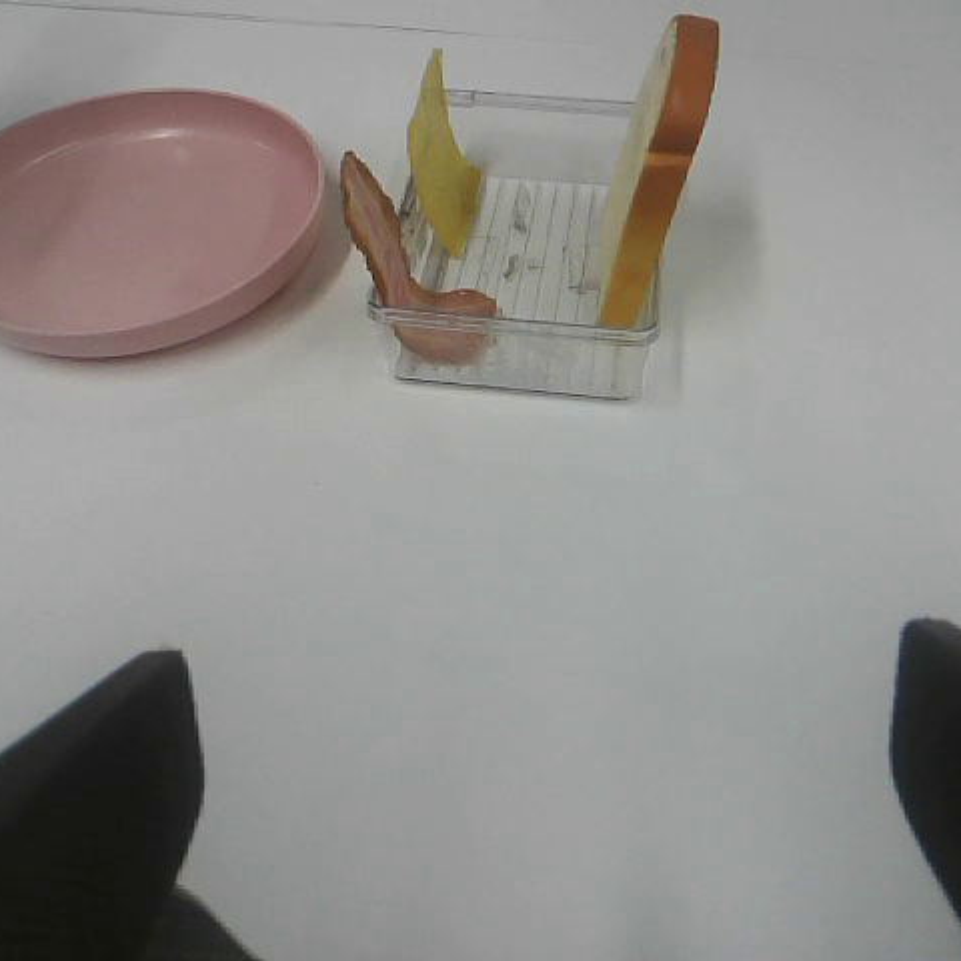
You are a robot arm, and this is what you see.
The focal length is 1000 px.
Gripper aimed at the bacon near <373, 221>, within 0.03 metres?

no

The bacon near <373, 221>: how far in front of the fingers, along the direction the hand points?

roughly 14.0 inches

